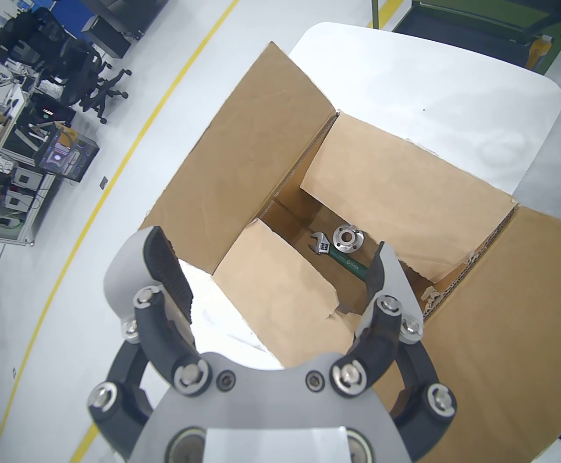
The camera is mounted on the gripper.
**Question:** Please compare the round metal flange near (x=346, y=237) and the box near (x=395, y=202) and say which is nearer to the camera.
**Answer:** That would be the box.

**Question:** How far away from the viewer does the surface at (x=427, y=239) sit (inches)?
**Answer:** The surface at (x=427, y=239) sits about 9.2 in away.

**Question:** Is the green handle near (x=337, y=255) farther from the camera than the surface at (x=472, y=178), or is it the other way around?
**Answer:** The green handle near (x=337, y=255), by depth.

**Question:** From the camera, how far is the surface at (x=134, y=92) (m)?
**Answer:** 2.133 m from the camera.

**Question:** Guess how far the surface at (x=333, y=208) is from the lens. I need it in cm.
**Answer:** Its depth is about 30.4 cm.

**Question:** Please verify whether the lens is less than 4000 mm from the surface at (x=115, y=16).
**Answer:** yes

